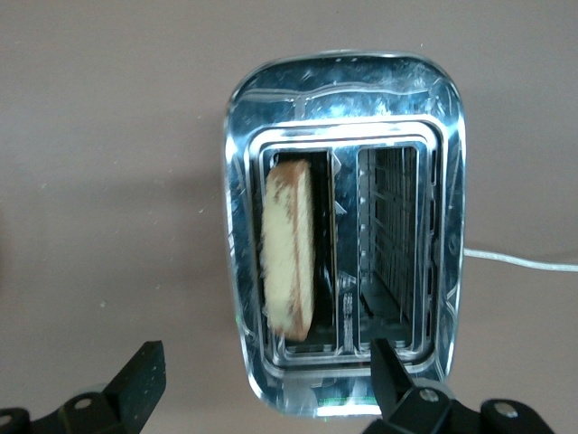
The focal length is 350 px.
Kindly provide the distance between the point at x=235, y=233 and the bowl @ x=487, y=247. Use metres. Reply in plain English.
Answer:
I don't see the bowl anywhere in the frame.
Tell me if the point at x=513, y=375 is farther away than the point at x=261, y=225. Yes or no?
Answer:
Yes
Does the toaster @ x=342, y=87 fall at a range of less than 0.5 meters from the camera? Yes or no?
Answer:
Yes
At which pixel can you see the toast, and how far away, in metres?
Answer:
x=290, y=271, 0.20 meters
